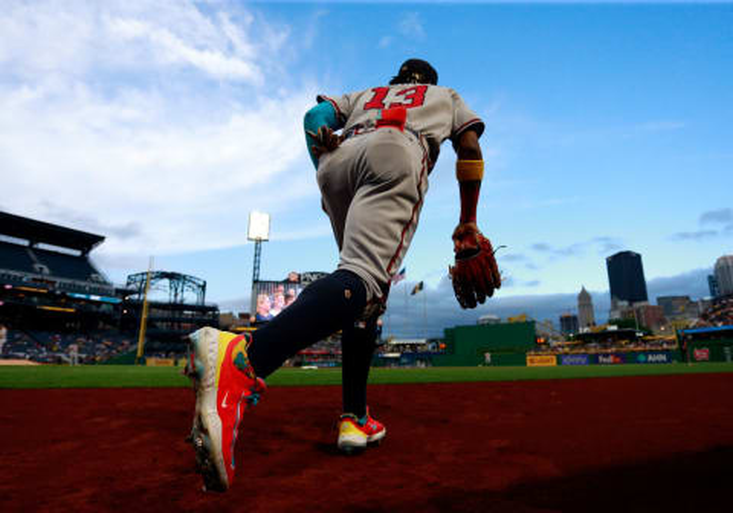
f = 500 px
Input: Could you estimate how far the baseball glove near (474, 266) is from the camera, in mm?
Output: 1519 mm.
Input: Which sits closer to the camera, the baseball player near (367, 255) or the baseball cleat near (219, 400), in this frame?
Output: The baseball cleat.
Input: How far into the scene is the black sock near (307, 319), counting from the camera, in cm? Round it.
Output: 115 cm.
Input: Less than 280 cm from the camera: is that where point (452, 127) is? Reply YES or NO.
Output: YES.
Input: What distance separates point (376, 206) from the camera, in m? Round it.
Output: 1.29 m.
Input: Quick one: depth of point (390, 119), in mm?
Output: 1400 mm.
